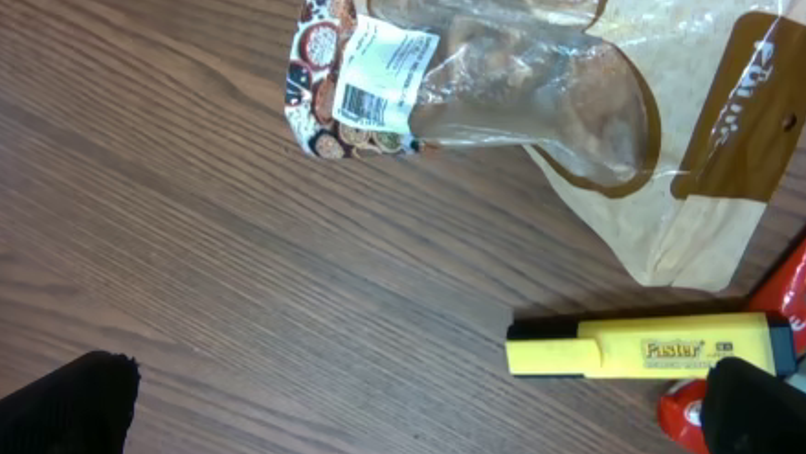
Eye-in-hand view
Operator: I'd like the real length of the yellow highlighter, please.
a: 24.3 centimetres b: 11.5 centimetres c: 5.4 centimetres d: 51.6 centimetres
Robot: b
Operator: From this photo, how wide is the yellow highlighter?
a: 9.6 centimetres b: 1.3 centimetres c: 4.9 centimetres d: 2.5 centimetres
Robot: d
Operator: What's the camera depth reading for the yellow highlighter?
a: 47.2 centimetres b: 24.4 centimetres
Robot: b
